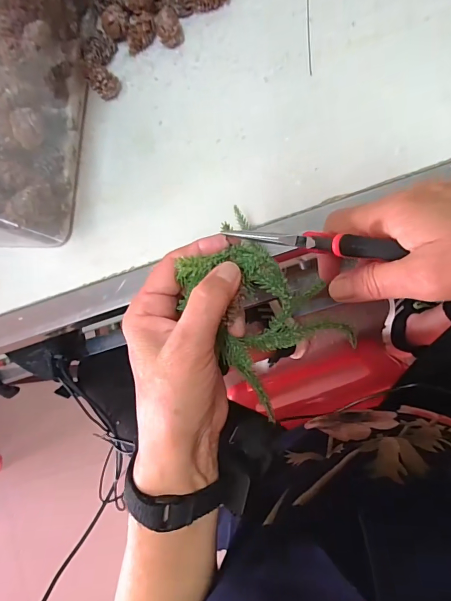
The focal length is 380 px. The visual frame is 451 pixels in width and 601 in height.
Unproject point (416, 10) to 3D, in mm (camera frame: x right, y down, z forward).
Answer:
(164, -249, 323)

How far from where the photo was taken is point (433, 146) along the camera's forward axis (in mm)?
309

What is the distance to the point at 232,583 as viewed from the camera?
0.24 meters

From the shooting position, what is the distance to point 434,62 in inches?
12.43

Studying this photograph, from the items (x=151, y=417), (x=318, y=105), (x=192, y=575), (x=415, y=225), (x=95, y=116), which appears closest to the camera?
(x=415, y=225)

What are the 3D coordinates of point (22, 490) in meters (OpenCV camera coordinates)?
(-0.683, 0.639, 1.266)

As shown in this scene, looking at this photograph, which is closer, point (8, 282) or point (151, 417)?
point (151, 417)

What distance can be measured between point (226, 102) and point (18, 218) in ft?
0.68

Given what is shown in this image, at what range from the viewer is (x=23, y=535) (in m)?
1.31

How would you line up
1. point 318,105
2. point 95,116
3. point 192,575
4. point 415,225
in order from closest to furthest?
point 415,225 < point 192,575 < point 318,105 < point 95,116

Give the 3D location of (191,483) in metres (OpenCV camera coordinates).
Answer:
(-0.020, 0.109, 0.224)

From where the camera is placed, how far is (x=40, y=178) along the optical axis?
31.4cm

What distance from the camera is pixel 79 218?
0.35m

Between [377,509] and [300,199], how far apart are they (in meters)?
0.24

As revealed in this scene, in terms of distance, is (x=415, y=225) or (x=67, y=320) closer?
(x=415, y=225)

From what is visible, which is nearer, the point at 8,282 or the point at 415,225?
the point at 415,225

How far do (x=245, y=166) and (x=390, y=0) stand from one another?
19.0 cm

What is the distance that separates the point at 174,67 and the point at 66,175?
0.14 metres

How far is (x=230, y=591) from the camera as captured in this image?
0.761 feet

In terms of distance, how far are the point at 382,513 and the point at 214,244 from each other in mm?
200

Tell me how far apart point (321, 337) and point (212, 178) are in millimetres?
784

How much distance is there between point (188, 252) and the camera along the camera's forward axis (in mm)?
233

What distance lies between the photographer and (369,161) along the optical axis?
1.038ft
